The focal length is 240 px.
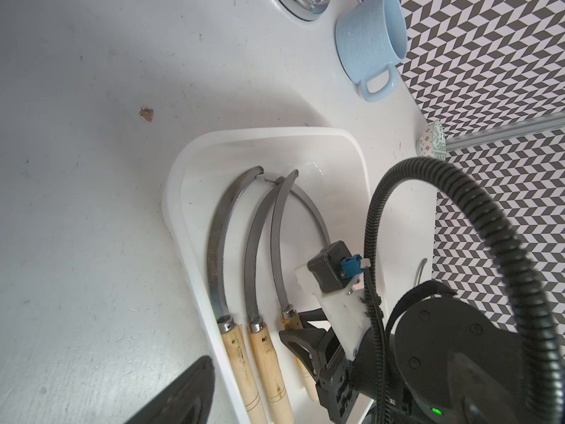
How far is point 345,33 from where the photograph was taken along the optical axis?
37.6cm

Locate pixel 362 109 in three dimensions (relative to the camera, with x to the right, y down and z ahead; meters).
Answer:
(0.158, -0.185, 0.449)

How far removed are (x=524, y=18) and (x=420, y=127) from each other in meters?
0.29

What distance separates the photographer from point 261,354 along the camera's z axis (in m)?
0.27

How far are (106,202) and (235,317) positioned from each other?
0.15m

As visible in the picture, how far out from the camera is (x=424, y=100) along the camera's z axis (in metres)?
0.65

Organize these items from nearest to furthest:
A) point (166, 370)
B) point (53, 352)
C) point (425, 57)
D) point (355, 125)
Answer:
1. point (53, 352)
2. point (166, 370)
3. point (355, 125)
4. point (425, 57)

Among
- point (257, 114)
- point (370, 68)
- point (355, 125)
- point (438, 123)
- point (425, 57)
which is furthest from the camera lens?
point (438, 123)

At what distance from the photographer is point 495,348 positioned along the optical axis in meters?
0.10

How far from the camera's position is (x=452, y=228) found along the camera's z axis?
2.348 feet

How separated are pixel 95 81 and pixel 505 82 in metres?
0.80

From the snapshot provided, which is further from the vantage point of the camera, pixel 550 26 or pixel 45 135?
pixel 550 26

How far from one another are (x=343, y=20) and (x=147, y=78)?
31.8 cm

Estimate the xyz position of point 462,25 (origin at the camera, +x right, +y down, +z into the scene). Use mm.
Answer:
(368, -357, 454)

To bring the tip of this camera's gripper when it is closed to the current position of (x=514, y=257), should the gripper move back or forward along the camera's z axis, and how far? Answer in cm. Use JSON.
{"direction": "back", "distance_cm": 3.0}

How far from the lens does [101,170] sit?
0.683 feet

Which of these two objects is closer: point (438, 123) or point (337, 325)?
point (337, 325)

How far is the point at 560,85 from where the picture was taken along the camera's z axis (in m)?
0.50

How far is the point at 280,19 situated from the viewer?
331mm

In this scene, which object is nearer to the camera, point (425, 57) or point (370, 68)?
point (370, 68)

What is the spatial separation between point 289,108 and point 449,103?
22.91 inches

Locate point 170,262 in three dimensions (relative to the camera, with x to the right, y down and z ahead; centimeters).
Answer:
(-9.9, 4.4, 23.4)

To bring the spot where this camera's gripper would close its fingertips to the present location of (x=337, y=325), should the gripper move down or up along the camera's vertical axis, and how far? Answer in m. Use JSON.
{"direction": "down", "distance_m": 0.038}

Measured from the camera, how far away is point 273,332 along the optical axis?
295 mm

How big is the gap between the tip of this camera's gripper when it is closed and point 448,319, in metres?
0.09

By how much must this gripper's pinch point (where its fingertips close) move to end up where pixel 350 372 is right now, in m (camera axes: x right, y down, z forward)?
(0.048, 0.083, 0.114)

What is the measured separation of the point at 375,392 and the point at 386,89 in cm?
40.1
